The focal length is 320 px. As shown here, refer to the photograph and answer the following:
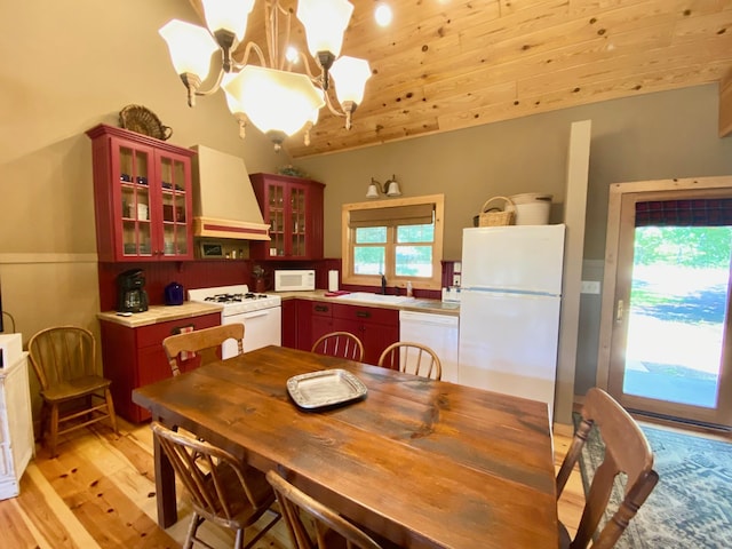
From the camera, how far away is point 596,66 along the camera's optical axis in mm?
2490

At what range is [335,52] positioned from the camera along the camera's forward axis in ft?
4.22

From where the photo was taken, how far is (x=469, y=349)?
2666 mm

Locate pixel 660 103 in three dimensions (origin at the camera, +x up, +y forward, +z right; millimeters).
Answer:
(1353, 2512, 2330)

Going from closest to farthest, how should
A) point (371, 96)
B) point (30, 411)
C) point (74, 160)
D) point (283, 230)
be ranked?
point (30, 411) < point (74, 160) < point (371, 96) < point (283, 230)

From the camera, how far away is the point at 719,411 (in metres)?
2.50

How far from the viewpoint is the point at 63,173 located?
246 cm

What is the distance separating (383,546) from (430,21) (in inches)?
130

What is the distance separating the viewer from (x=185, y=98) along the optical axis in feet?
10.4

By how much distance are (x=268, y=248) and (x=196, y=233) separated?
34.7 inches

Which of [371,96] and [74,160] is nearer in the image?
[74,160]

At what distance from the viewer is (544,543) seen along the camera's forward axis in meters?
0.73

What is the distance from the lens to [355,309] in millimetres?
3311

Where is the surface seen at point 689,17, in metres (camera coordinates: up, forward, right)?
(1.70, 2.10, 2.14)

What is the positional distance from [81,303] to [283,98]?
97.8 inches

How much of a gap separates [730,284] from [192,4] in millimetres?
5310

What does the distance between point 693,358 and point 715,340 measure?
0.67ft

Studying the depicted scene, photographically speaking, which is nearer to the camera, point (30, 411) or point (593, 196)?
point (30, 411)

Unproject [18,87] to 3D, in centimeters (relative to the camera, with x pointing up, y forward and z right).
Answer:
(131, 222, -243)

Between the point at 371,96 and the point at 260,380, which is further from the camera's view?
the point at 371,96

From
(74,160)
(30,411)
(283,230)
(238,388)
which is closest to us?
(238,388)

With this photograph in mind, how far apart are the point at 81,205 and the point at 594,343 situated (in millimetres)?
4465

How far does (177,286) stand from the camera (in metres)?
3.02
